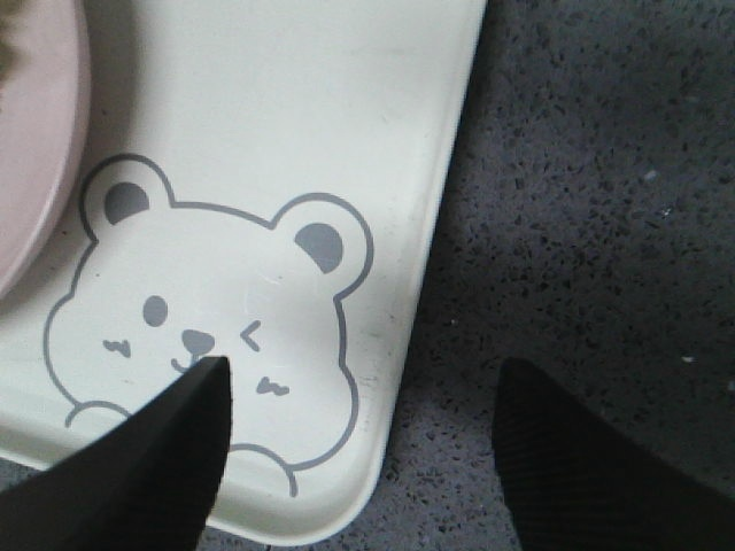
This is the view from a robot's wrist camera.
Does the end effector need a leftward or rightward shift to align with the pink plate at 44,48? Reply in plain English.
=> Going by the photo, left.
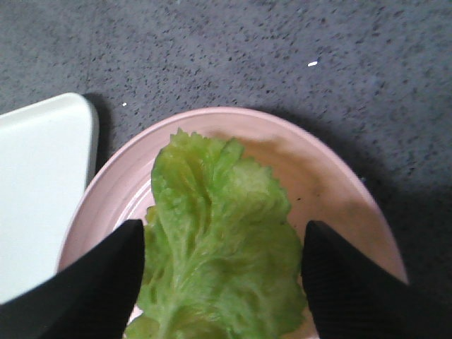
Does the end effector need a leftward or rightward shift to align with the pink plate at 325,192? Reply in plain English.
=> Going by the photo, right.
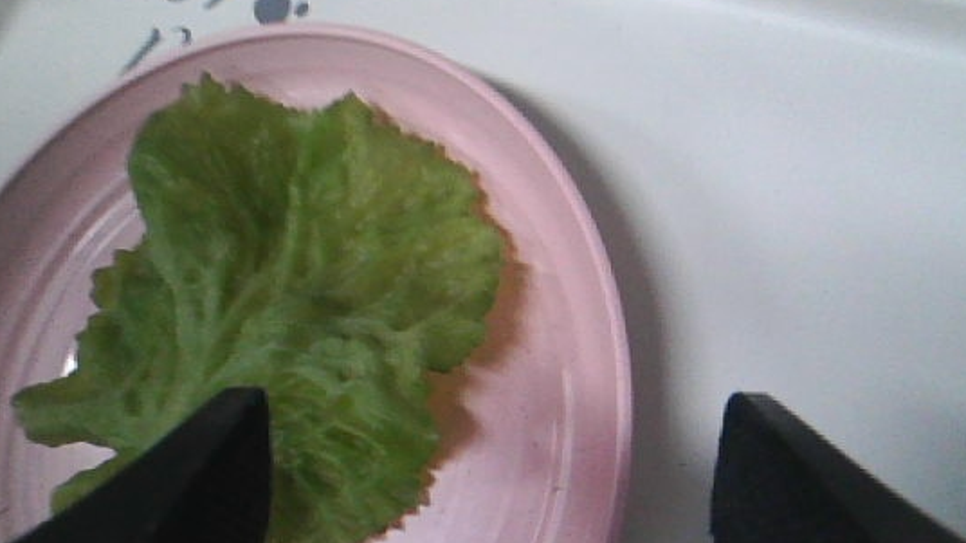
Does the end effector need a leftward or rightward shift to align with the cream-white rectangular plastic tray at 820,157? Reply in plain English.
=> Going by the photo, right.
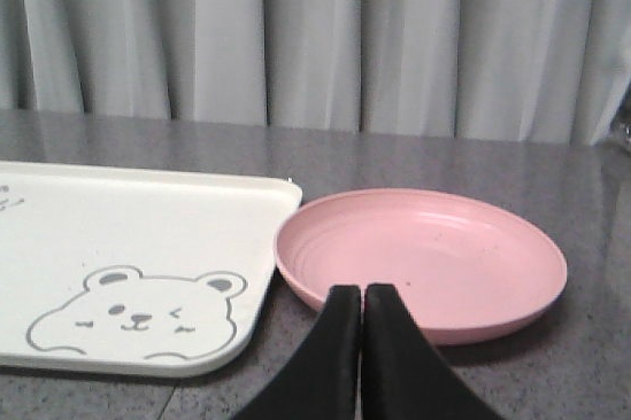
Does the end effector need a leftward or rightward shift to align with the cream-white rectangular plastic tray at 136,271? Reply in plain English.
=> Going by the photo, left.
